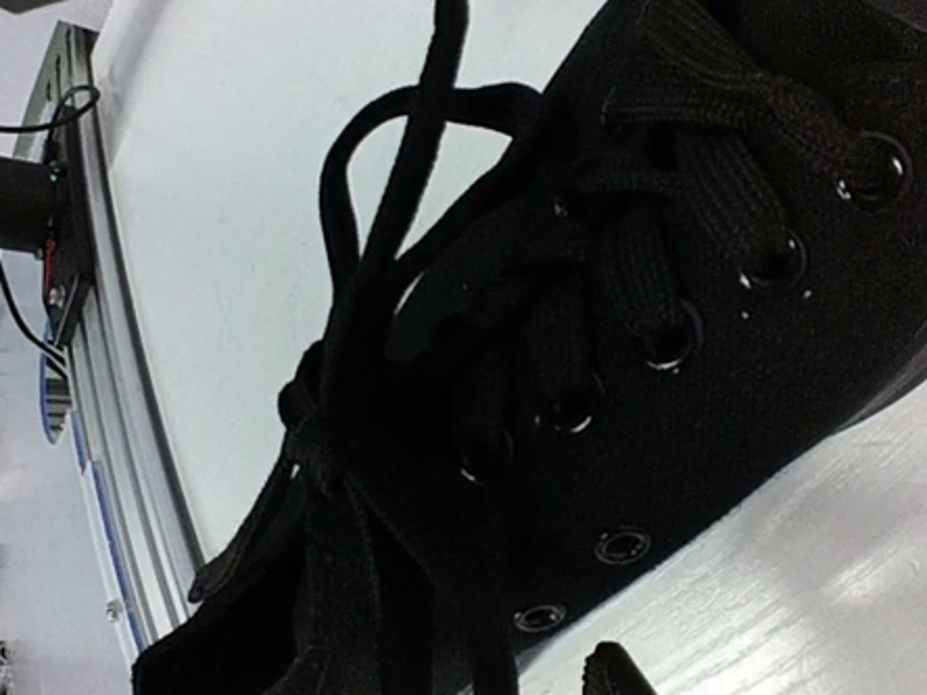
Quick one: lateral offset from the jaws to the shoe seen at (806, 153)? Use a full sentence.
In the left-right direction, the shoe seen at (806, 153) is displaced from the claw by 38 mm right.
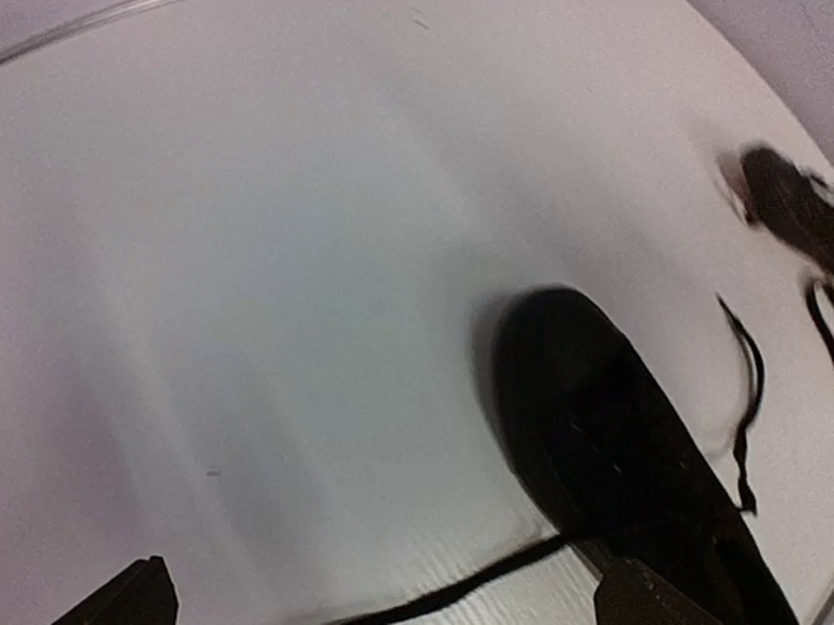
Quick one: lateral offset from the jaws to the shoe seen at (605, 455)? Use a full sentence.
In the left-right direction, the shoe seen at (605, 455) is displaced from the claw by 104 mm right.
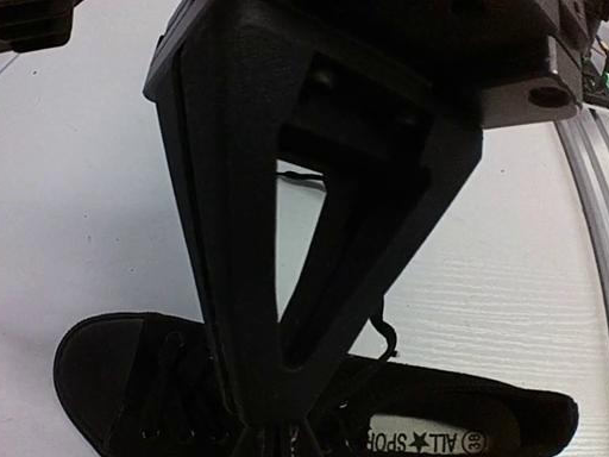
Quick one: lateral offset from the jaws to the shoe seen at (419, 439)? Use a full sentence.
In the left-right direction, the shoe seen at (419, 439) is displaced from the claw by 66 mm right.
